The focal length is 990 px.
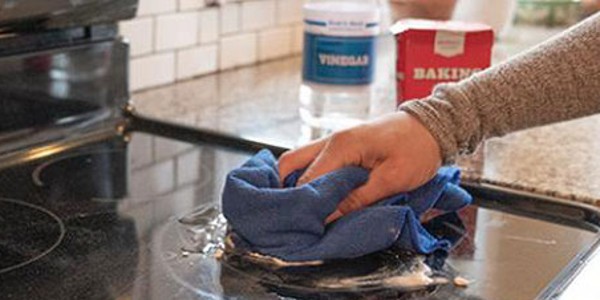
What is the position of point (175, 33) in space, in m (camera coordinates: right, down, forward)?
(-0.18, -0.17, 1.46)

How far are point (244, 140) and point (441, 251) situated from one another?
0.37 metres

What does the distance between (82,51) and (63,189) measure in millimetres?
237

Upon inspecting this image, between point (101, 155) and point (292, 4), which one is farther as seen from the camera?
point (292, 4)

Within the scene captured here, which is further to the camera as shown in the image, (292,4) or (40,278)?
(292,4)

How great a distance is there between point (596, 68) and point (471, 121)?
12 centimetres

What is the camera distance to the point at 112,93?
3.94ft

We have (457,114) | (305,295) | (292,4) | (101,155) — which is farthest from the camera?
(292,4)

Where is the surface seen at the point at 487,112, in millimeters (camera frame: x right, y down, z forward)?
(169, -34, 882)

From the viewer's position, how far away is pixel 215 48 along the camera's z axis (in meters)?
1.56

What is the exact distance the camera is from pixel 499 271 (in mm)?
786

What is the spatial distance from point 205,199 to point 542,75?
333 millimetres

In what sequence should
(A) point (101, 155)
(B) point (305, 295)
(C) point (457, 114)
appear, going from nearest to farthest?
1. (B) point (305, 295)
2. (C) point (457, 114)
3. (A) point (101, 155)

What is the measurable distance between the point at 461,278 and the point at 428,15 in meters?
1.03

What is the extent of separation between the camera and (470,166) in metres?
1.07

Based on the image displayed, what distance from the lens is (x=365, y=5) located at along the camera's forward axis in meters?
1.33

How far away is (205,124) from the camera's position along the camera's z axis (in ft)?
3.94

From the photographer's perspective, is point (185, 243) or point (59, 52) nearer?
point (185, 243)

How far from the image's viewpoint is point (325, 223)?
799mm

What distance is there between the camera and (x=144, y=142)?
1.16 metres

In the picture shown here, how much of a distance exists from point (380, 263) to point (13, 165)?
45 centimetres

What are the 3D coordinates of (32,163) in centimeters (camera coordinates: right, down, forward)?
(-28, 1, 105)

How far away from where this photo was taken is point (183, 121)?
3.97ft
